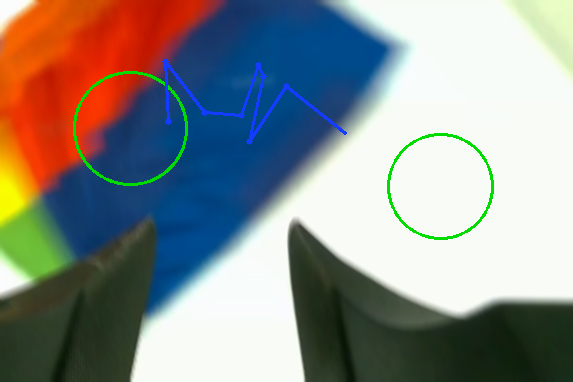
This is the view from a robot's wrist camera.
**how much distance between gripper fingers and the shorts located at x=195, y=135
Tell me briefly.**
The separation between the fingertips and the shorts located at x=195, y=135 measures 16.3 cm.

